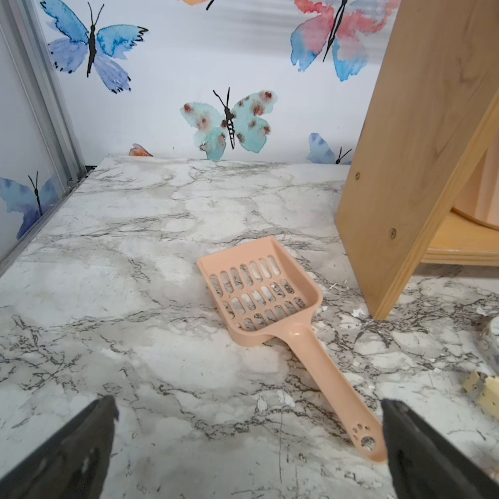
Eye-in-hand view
How far forward must the end effector still travel before its fingertips come level with the scoop?
[A] 15.2 cm
[B] 22.9 cm
[C] 10.1 cm
[D] 34.6 cm
A
Is the scoop leftwards compared to the claw?
[A] Yes
[B] No
B
